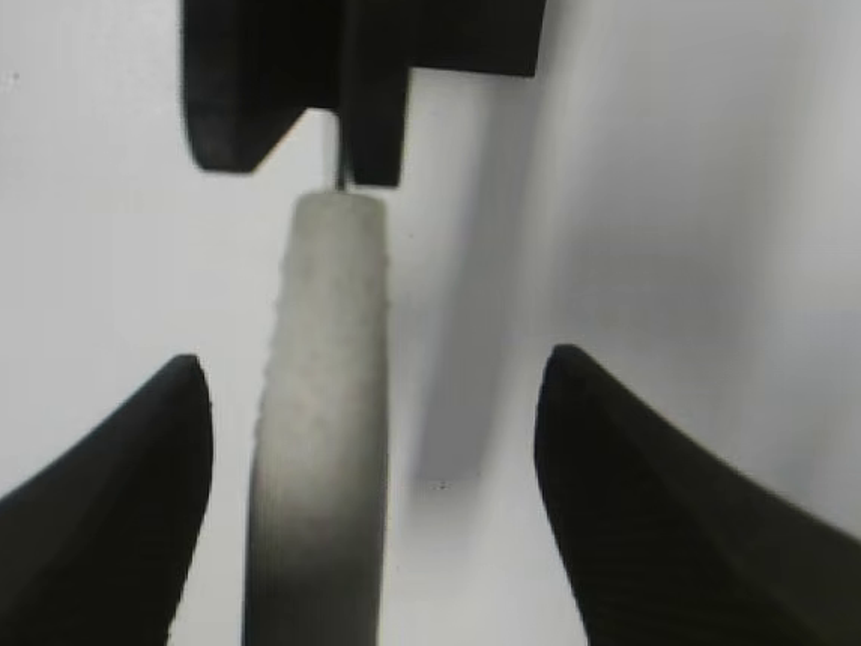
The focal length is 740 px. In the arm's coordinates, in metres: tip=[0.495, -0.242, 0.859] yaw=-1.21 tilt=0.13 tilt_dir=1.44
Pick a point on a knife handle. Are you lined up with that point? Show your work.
Knife handle: pixel (322, 419)
Going straight down, the gripper lands at: (375, 411)
Error right in the image ≈ -0.002 m
Error up in the image ≈ 0.023 m
Image right, in the arm's axes = (cos(yaw), sin(yaw)) = (cos(-1.21), sin(-1.21)) = (0.353, -0.936)
Image up, in the arm's axes = (-sin(yaw), cos(yaw)) = (0.936, 0.353)
Move = error right × image right + error up × image up = -0.002 × (0.353, -0.936) + 0.023 × (0.936, 0.353) = (0.021, 0.010) m
Target = tip + move = (0.495, -0.242) + (0.021, 0.010) = (0.516, -0.232) m
Length of the move = √(0.021² + 0.010²) = 0.023 m
Lined up (within 0.02 m)? 0.023 ≥ 0.02, so no
